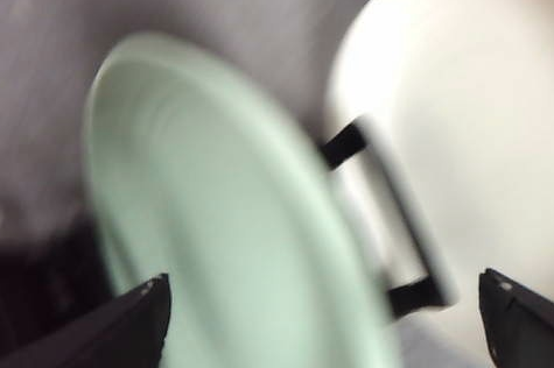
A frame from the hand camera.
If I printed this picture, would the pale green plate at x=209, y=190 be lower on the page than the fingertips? no
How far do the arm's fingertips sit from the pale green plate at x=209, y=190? 9.5 centimetres
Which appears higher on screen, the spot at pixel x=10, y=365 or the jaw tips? the jaw tips
